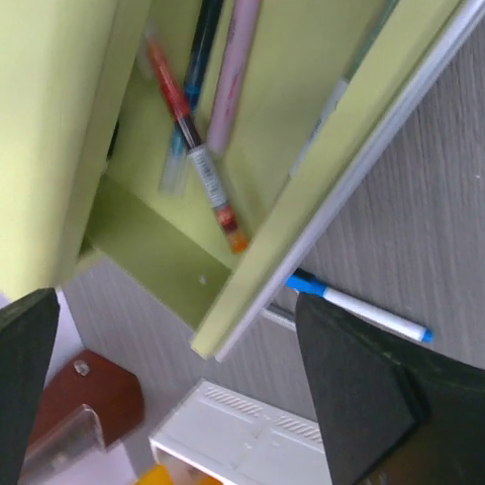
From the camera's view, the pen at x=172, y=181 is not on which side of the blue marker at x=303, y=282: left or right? right
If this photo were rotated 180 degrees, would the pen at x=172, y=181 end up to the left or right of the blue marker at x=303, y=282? right
